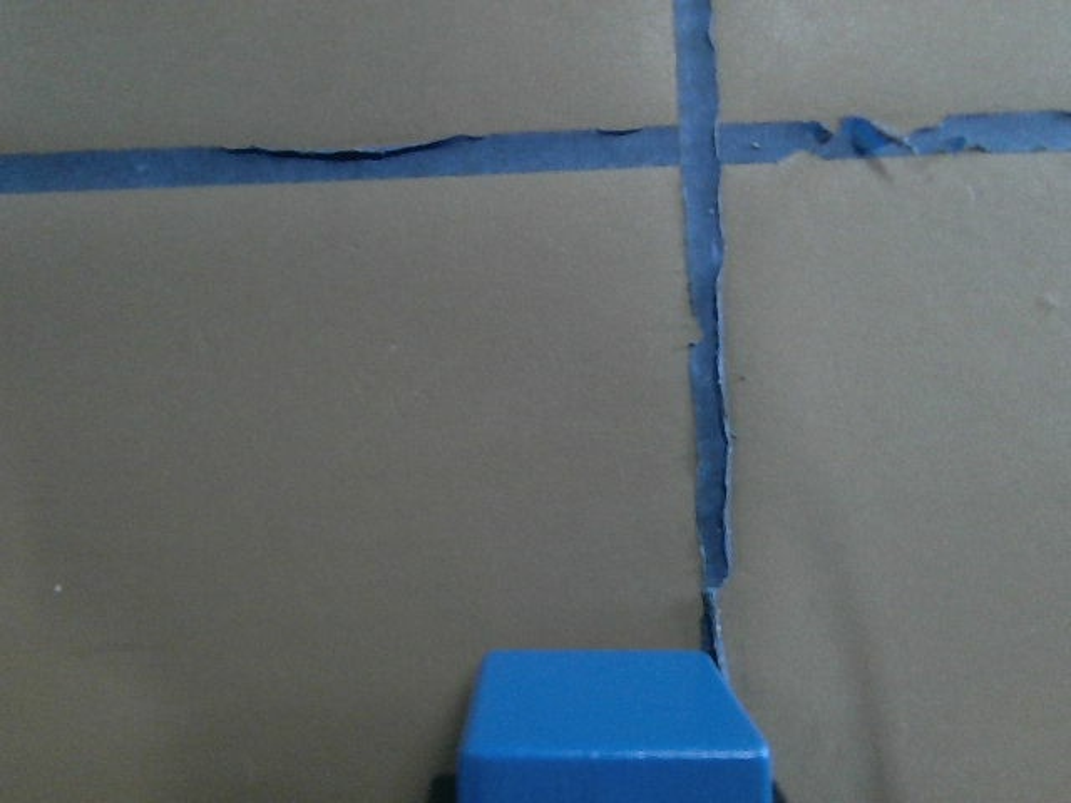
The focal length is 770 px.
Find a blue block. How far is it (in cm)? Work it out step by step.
Location: (604, 726)
Edge pixels: (467, 726), (753, 726)
Size in the image = 753 − 467 = 286 px
Physical size ≈ 4.9 cm
Distance from the camera = focal length × physical size ÷ size in the image = 770 × 4.9 ÷ 286 = 13.2 cm
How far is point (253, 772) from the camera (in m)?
0.18
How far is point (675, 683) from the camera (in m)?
0.15
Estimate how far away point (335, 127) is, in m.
0.19
